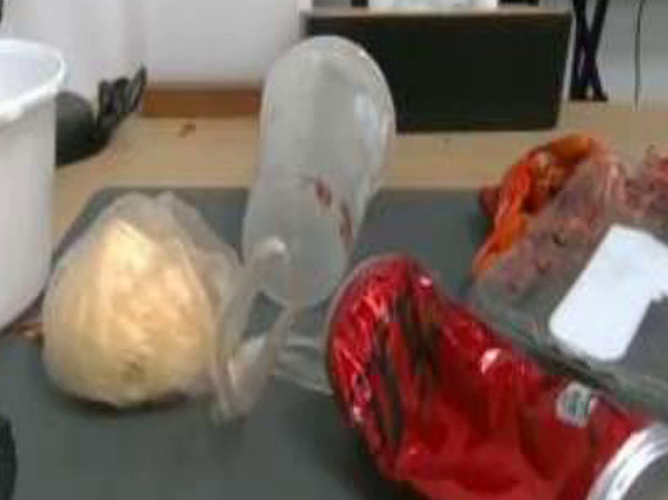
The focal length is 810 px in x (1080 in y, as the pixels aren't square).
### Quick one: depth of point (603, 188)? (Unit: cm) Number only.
49.4

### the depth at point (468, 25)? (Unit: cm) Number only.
70.5

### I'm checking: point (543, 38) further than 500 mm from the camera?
yes

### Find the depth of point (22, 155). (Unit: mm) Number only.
395

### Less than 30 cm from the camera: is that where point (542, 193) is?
no

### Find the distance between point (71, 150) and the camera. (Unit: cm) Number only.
66.0

